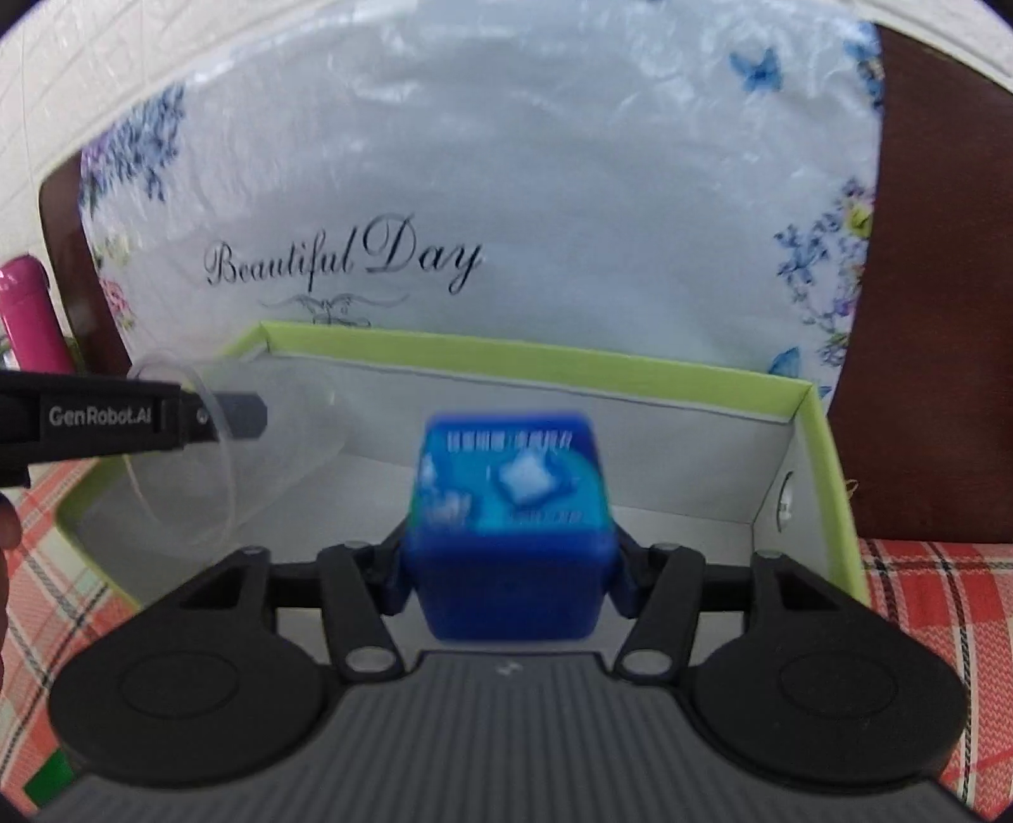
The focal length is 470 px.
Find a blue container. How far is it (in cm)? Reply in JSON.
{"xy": [506, 525], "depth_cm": 10.0}
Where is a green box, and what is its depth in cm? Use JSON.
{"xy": [817, 456], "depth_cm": 13.5}
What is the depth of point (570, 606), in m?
0.109
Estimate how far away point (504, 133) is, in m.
0.150
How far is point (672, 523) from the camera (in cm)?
20.9
